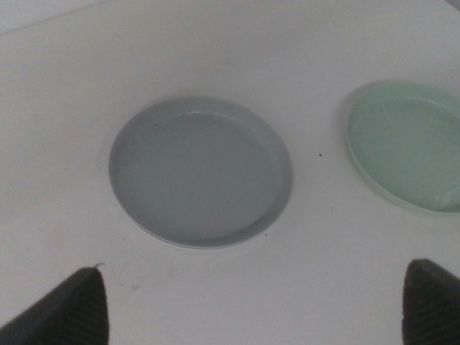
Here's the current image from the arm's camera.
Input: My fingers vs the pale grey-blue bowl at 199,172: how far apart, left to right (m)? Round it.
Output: Roughly 0.04 m left for the pale grey-blue bowl at 199,172.
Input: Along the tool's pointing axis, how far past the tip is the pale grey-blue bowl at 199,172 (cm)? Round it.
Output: Still 37 cm.
